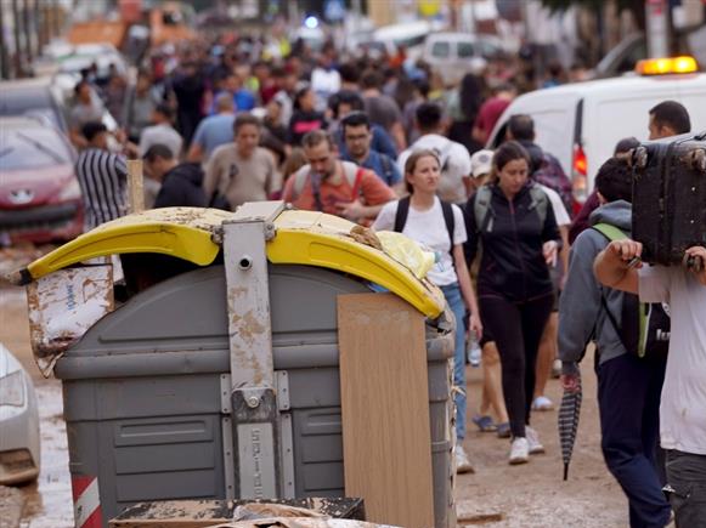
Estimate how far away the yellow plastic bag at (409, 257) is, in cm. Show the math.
Edge pixels: (377, 231), (430, 272)
Actual size ≈ 24.5 cm
Size in pixels = √((430 − 377)² + (272 − 231)²) = 67 px
Focal length ≈ 3740 px
Distance from the camera = focal length × actual size / size in pixels = 3740 × 24.5 / 67 = 1367.6 cm
